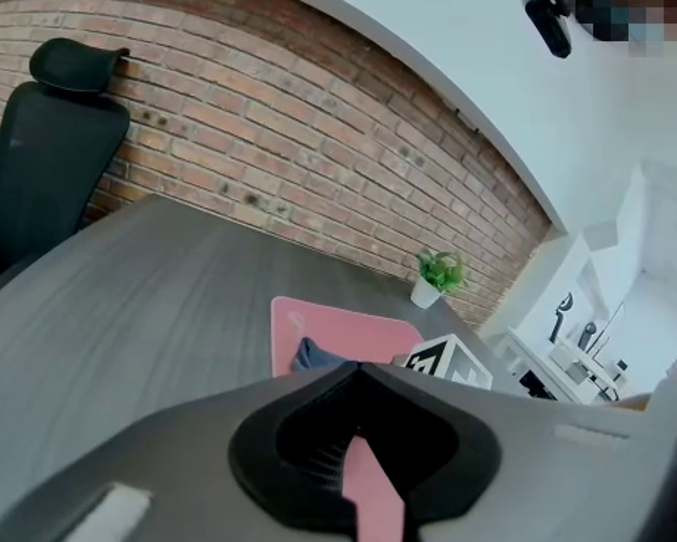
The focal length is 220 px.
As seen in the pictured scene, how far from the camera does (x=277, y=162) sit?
2.027ft

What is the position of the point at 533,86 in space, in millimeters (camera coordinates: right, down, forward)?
(700, -670, 470)

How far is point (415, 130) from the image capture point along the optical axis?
641mm

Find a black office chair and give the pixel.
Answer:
[43,167]

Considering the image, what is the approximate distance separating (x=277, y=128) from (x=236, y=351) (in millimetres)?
591

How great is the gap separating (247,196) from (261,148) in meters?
0.154

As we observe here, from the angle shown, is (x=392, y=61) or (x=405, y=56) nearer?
(x=405, y=56)

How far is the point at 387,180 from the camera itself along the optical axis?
0.715 metres

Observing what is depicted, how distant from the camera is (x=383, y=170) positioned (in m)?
0.693

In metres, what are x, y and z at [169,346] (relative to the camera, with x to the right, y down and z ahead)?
(-0.228, 0.104, 0.258)

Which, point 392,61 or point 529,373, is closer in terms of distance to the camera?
point 392,61

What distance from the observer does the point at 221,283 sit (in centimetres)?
41.7

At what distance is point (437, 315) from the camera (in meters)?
0.773

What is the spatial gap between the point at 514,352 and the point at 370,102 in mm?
1500

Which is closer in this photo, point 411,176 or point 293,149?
point 293,149

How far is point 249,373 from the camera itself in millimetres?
290

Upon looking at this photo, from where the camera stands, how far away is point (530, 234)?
1.029 m

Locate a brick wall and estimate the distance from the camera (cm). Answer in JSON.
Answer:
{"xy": [295, 136], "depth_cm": 58.8}

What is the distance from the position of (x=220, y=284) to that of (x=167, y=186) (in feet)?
1.454
